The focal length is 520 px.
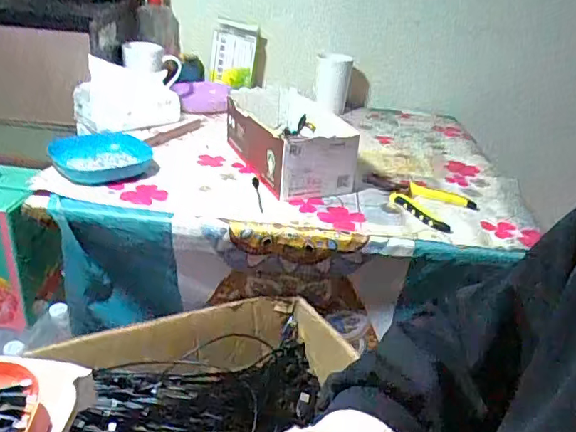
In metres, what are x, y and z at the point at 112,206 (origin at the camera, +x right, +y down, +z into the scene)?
(-0.232, -0.012, 0.696)

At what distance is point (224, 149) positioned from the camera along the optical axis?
895 millimetres

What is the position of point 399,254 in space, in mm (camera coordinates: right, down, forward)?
(149, 52, 704)

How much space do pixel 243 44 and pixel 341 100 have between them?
0.374 metres

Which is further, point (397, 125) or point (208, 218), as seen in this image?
point (397, 125)

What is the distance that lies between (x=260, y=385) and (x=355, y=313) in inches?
7.30

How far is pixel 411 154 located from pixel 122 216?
1.800ft

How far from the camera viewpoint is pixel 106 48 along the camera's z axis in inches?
36.81

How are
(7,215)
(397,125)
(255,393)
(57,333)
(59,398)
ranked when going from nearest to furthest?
1. (59,398)
2. (255,393)
3. (7,215)
4. (57,333)
5. (397,125)

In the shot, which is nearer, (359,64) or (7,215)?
(7,215)

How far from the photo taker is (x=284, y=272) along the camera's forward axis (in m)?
0.748

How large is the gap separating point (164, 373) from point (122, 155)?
0.335 metres

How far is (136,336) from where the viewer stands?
72.8 centimetres

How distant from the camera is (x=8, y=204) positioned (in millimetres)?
793

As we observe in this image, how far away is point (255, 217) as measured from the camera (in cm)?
71.5

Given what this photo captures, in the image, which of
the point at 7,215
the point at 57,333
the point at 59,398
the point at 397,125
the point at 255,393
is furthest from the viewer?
the point at 397,125

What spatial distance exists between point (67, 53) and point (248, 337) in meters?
0.513

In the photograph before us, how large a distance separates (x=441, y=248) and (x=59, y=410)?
48.6 centimetres

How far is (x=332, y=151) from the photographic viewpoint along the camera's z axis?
751mm

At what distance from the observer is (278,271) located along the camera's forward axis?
2.446ft

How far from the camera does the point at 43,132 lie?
2.990 feet

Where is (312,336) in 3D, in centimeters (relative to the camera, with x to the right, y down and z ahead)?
(3.6, 17.3, 75.5)

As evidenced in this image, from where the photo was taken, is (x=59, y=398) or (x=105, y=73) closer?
(x=59, y=398)
